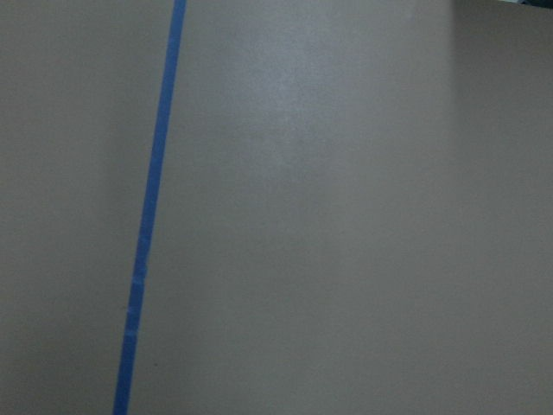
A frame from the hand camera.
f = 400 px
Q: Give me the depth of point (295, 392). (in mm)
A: 302 millimetres
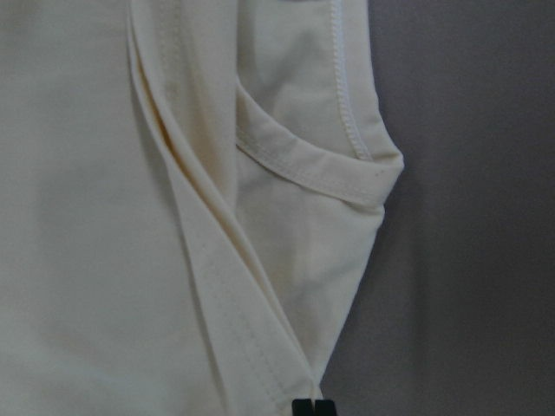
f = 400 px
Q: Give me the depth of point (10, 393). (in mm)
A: 155 millimetres
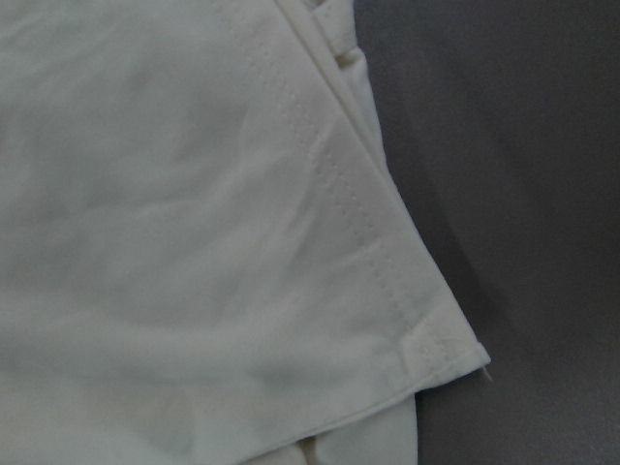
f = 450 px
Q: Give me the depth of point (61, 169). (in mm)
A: 160 millimetres
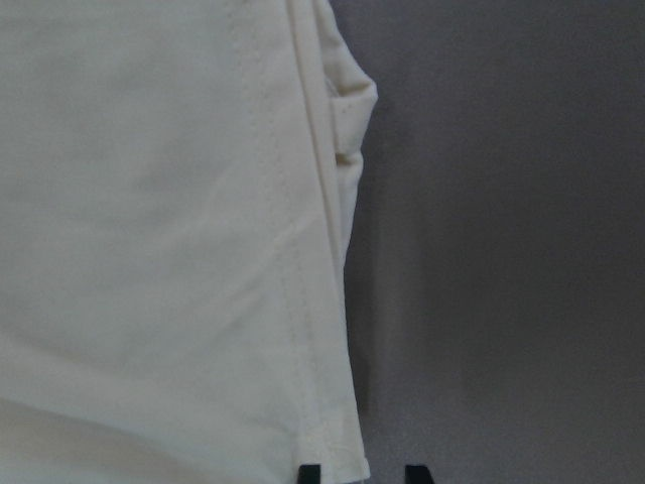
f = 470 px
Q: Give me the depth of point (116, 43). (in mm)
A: 142 millimetres
